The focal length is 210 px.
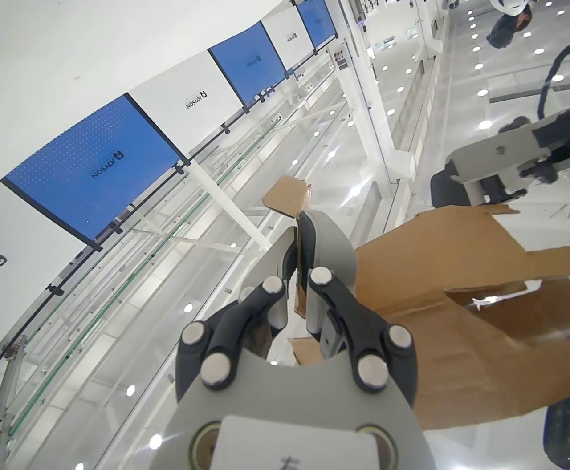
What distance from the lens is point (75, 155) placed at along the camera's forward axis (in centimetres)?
215.8

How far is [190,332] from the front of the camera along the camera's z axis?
0.228 feet

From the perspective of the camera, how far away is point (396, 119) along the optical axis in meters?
5.651

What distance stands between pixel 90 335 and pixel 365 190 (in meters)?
6.746

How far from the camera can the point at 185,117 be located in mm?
3108

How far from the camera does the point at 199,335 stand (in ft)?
0.225

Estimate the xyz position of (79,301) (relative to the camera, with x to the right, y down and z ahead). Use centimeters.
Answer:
(-446.1, 155.7, 394.4)

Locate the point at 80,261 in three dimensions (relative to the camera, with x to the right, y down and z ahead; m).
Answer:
(-2.545, 0.421, 2.279)

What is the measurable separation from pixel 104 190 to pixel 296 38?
4.792 m

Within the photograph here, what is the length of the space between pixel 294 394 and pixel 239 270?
15.865 ft

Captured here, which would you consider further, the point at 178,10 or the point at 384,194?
the point at 384,194

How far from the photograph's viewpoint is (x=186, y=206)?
17.276 ft

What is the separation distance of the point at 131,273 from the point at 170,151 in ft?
10.852

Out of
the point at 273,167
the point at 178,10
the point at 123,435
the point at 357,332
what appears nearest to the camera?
the point at 357,332

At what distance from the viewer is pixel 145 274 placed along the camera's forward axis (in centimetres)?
470.3

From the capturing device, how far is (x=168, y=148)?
9.625 feet

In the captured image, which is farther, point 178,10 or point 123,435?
point 123,435
